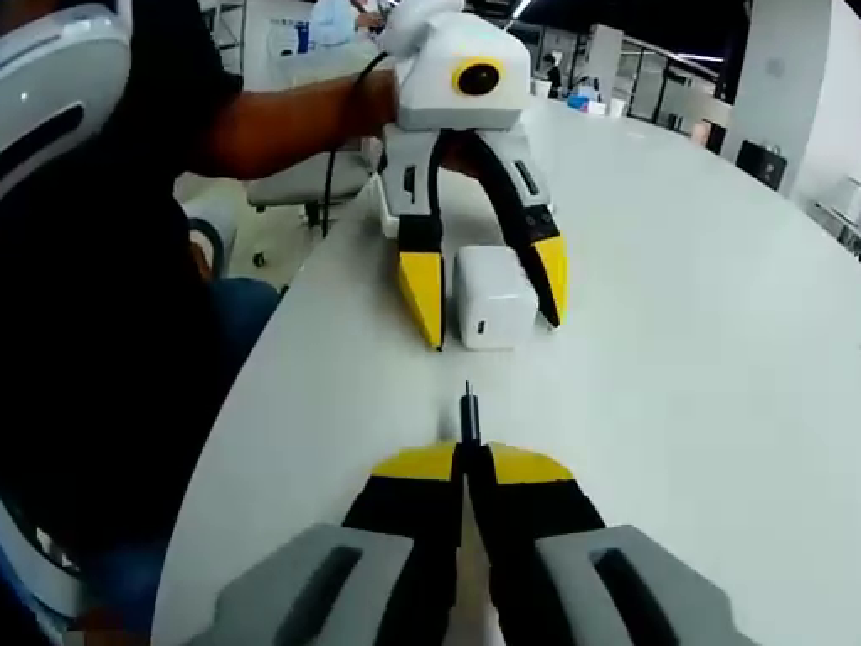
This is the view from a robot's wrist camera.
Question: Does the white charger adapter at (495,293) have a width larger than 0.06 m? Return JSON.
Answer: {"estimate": false}

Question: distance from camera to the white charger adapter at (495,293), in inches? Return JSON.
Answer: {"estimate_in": 6.7}

